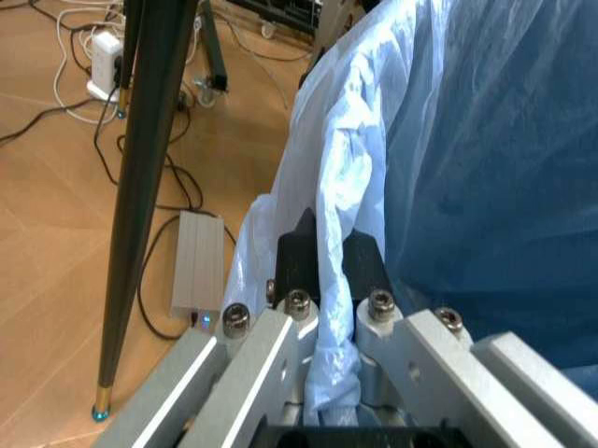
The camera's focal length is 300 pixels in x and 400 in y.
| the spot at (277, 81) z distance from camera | 5.5 feet |
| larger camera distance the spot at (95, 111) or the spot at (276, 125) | the spot at (276, 125) |
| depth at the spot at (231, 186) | 3.6 feet |
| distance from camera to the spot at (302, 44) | 6.9 feet |
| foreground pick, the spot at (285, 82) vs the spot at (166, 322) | the spot at (166, 322) |
